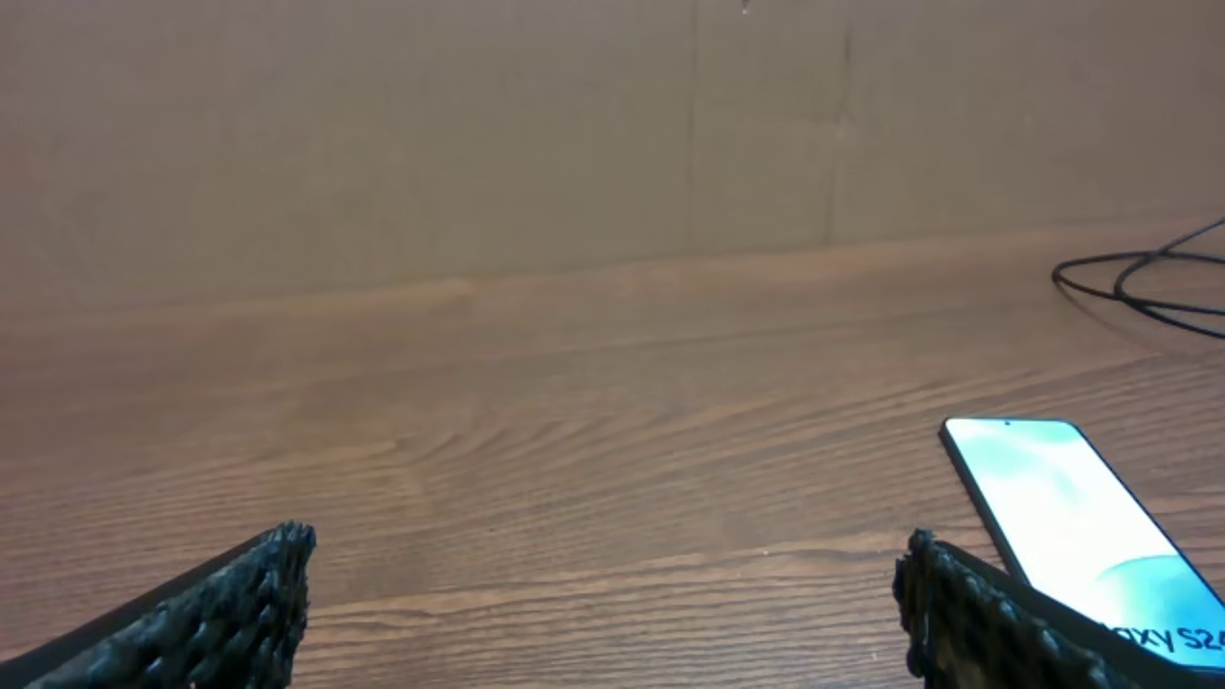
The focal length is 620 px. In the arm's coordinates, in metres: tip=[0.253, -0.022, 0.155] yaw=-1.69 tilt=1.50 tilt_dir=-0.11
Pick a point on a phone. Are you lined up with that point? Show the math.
Phone: at (1082, 542)
Where the gripper would land if it went straight down: below the image
Gap right in the image ≈ 0.217 m
Gap up in the image ≈ 0.141 m
Image right, in the arm's axes = (cos(yaw), sin(yaw)) = (cos(-1.69), sin(-1.69)) = (-0.119, -0.993)
Image up, in the arm's axes = (-sin(yaw), cos(yaw)) = (0.993, -0.119)
Move = gap right × image right + gap up × image up = 0.217 × (-0.119, -0.993) + 0.141 × (0.993, -0.119) = (0.114, -0.232) m
Goal = tip + move = (0.253, -0.022) + (0.114, -0.232) = (0.367, -0.254) m
Length of the move = √(0.114² + (-0.232)²) = 0.258 m
Lined up (within 0.02 m)? 0.258 ≥ 0.02, so no
